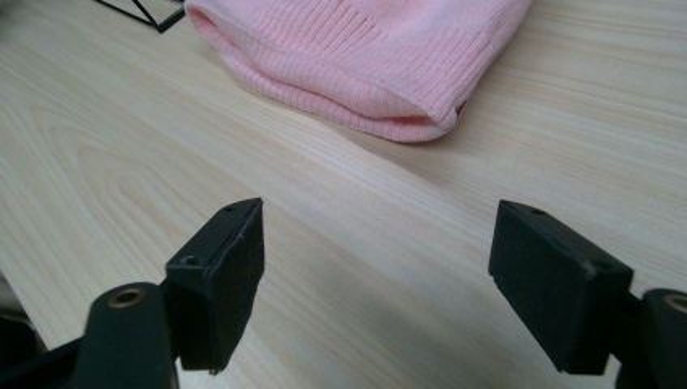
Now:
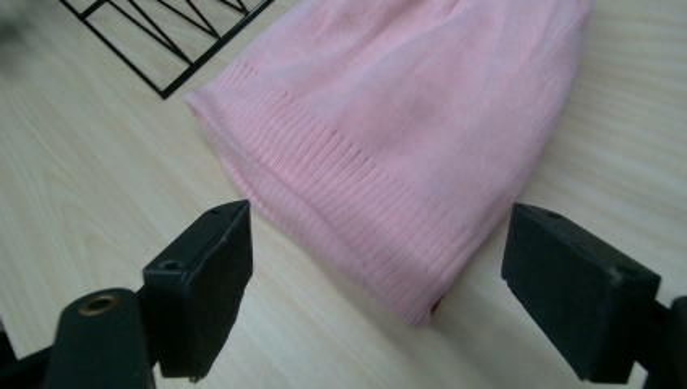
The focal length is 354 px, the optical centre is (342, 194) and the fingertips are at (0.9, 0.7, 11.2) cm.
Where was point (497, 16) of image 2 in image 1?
out of view
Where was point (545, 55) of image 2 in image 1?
out of view
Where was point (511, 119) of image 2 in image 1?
out of view
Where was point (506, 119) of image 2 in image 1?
out of view
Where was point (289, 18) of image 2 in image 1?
out of view
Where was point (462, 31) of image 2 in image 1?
out of view
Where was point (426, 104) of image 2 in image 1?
out of view
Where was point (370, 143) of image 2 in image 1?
[375, 10]
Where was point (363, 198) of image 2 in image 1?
[374, 52]
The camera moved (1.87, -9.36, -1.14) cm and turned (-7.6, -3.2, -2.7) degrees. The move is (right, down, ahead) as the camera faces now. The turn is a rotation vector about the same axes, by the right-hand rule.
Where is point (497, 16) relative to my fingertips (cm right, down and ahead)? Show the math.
In image 1: out of view, so can't triangulate
Depth: about 18.6 cm
Right of the camera: about 8.2 cm
Down from the camera: about -9.5 cm
From the fingertips = (right, down, depth) - fingertips = (8.2, -9.5, 18.6) - (0.9, 0.7, 11.2) = (7.3, -10.2, 7.4) cm
Would closing now pinch that exact spot? no
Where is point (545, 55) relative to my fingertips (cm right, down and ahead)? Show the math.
In image 1: out of view, so can't triangulate
Depth: about 17.1 cm
Right of the camera = (x - centre x) * depth / focal length = (545 - 342) * 17.1 / 354 = 9.8 cm
Down from the camera = (y - centre y) * depth / focal length = (55 - 194) * 17.1 / 354 = -6.7 cm
From the fingertips = (right, down, depth) - fingertips = (9.8, -6.7, 17.1) - (0.9, 0.7, 11.2) = (8.9, -7.4, 5.9) cm
Would closing now pinch that exact spot? no
